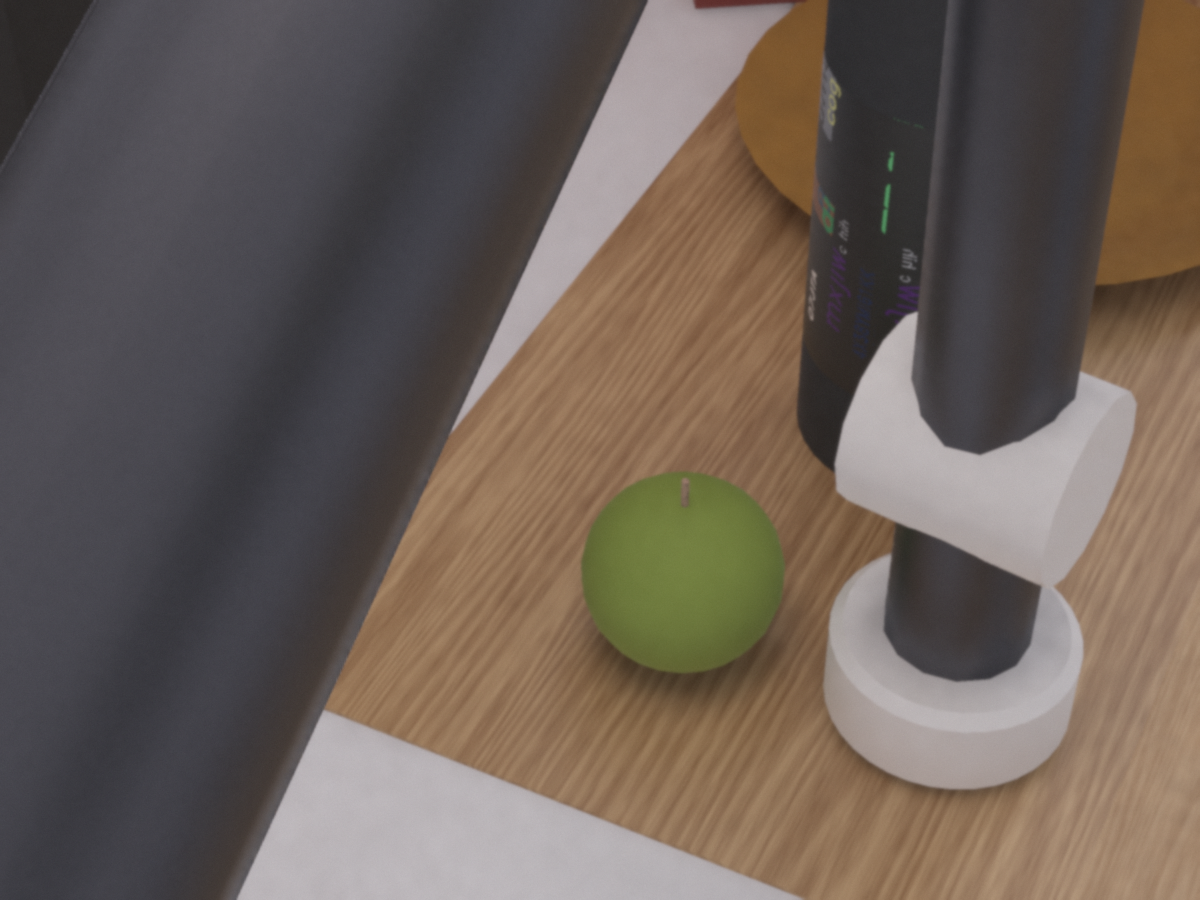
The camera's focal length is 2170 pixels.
What is the distance between the camera and point <896, 661>? Answer in a sentence.
=> Point <896, 661> sits 660 mm from the camera.
What is the distance between the camera and point <521, 378>? Answer in a sentence.
=> Point <521, 378> sits 809 mm from the camera.
What is the distance between the camera and point <631, 537>? Answer in a sentence.
=> Point <631, 537> sits 670 mm from the camera.
What is the distance between the camera and point <798, 224>? Answer in a sentence.
=> Point <798, 224> sits 878 mm from the camera.
What is the distance between the camera and point <657, 534>? Answer in a sentence.
=> Point <657, 534> sits 668 mm from the camera.
